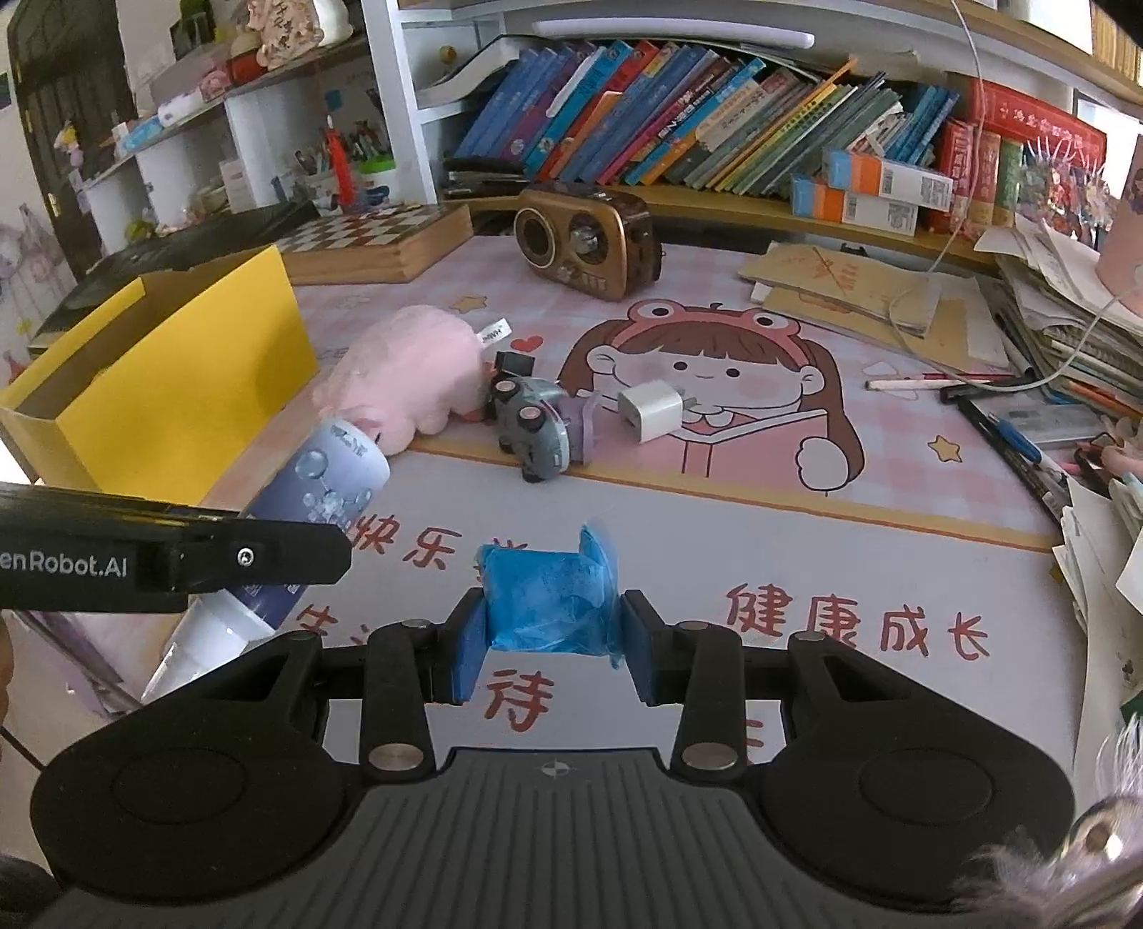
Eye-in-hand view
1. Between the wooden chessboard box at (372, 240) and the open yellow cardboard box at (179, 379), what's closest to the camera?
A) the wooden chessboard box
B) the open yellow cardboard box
B
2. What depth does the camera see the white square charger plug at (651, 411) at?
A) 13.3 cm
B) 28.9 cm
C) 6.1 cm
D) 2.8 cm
B
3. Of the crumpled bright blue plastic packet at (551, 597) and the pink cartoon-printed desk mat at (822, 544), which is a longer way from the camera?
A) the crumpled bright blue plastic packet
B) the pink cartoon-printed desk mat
B
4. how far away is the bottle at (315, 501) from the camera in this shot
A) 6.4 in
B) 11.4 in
A
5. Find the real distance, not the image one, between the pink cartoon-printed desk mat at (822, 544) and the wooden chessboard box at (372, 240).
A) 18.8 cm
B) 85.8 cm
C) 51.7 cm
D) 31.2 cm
C
